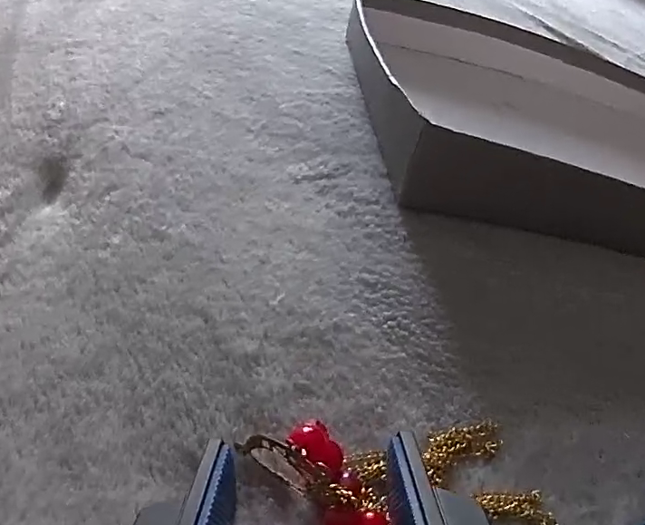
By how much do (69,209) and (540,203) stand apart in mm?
176

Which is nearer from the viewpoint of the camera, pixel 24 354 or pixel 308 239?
pixel 24 354

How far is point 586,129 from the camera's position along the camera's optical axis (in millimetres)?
336

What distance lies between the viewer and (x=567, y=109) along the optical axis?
0.350m

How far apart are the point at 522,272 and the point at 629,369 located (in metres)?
0.055

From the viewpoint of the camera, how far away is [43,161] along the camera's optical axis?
191 mm

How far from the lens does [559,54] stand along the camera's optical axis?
0.360 m

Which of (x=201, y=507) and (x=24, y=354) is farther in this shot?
(x=24, y=354)

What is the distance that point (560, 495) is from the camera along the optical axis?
0.132 meters

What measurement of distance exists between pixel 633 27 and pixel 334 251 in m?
0.763

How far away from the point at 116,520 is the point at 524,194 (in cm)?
18.0

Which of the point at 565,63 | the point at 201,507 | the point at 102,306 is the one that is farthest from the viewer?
the point at 565,63

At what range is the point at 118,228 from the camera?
0.172m

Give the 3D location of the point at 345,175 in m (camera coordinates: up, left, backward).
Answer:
(0.035, -0.009, -0.224)

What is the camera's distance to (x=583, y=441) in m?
0.149

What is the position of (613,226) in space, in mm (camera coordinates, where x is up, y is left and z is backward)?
(18, -127, -221)

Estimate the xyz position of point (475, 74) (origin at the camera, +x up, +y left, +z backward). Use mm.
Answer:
(126, -100, -347)

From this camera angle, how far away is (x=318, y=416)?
0.446 feet

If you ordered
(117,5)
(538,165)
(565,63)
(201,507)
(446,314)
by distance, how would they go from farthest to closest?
(565,63), (117,5), (538,165), (446,314), (201,507)

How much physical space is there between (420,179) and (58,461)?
6.02 inches

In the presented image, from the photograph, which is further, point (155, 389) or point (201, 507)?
point (155, 389)

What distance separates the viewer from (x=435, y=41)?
0.349 metres

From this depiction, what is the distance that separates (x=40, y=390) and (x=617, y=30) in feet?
2.513
